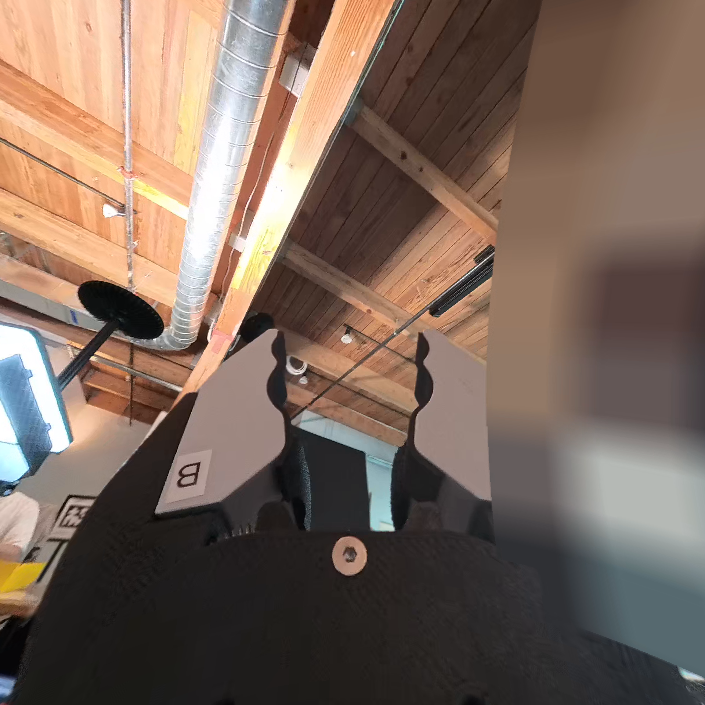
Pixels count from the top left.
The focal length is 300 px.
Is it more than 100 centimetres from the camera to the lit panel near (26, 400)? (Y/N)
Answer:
N
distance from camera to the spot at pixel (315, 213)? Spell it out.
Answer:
two hundred sixty-three centimetres
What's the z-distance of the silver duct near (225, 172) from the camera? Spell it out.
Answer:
one hundred sixty-eight centimetres
